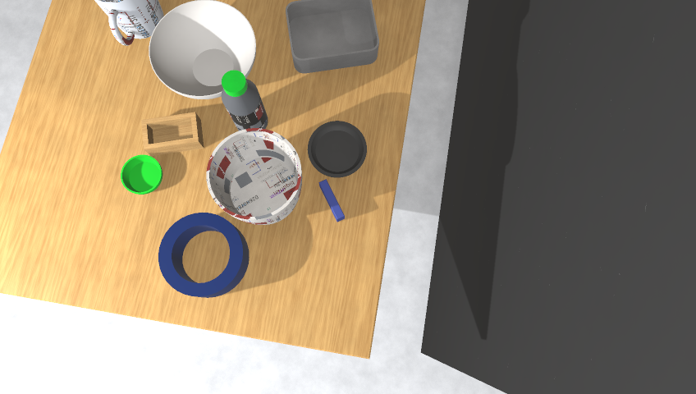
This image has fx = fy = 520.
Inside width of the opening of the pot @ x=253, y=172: 113 mm
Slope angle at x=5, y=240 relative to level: 0 deg
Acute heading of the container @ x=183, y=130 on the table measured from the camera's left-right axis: 9 deg
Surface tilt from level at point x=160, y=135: 0 deg
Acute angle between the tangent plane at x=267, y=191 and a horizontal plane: 0 deg
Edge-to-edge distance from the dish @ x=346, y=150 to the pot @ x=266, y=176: 24 mm
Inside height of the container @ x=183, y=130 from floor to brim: 23 mm
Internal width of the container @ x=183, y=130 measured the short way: 31 mm
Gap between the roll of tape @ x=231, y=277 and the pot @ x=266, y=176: 9 mm
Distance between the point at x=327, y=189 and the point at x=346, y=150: 72 mm
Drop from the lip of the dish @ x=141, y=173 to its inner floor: 15 mm
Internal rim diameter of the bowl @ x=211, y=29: 147 mm
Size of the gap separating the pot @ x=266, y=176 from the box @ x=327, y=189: 25 mm
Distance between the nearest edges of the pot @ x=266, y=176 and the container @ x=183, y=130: 54 mm
